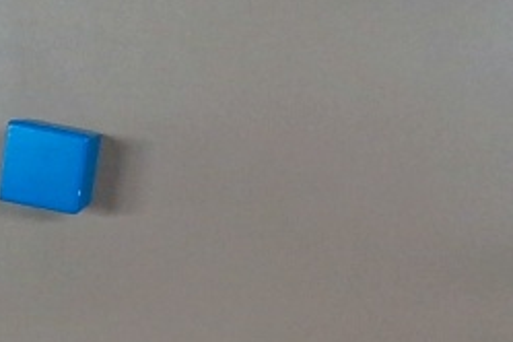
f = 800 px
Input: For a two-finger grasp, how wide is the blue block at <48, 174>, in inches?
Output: About 2.1 inches.
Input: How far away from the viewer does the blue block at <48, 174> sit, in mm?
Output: About 482 millimeters.
